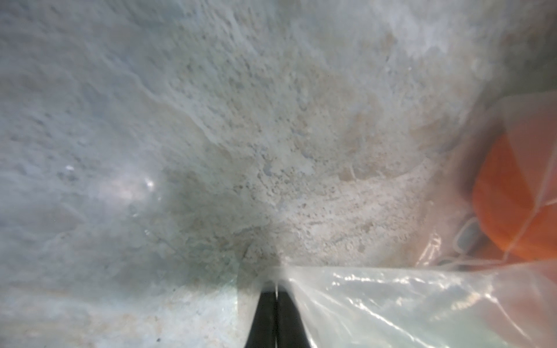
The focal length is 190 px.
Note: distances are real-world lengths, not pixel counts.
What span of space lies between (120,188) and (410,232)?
0.14 meters

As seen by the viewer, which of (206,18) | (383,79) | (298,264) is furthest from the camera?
(298,264)

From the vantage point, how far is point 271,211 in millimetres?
84

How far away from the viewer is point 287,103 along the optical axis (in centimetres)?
7.0

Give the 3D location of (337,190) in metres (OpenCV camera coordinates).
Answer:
(0.028, 0.005, 0.089)

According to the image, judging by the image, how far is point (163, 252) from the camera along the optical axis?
7.7 centimetres

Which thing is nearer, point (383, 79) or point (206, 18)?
point (206, 18)

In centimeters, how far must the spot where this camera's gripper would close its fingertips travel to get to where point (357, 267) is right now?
4.8

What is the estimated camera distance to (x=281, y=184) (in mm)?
80

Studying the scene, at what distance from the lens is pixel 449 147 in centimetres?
9.7

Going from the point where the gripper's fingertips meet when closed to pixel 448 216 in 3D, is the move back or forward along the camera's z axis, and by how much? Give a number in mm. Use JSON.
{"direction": "forward", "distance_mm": 18}

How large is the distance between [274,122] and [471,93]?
95 mm

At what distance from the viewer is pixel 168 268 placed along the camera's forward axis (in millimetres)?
80

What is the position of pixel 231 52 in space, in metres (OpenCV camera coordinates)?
(-0.014, -0.036, 0.060)

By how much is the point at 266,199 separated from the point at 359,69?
5.9cm

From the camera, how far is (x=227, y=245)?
0.08 m

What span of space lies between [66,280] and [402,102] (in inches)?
5.77

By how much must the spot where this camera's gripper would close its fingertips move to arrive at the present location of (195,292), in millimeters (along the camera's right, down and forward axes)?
(-36, -2, -7)

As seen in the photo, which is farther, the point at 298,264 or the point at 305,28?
the point at 298,264

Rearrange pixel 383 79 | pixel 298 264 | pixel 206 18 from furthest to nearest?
pixel 298 264 > pixel 383 79 > pixel 206 18

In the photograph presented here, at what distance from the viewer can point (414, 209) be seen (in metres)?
0.10

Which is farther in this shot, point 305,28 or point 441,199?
point 441,199

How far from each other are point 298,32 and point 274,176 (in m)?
0.05

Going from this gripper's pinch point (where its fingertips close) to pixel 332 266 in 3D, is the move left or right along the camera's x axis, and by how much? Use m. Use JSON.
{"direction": "right", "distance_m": 0.030}

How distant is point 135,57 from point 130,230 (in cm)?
5.4

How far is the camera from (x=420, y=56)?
0.08 meters

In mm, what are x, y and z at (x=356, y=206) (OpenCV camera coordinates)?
(40, 13, 95)
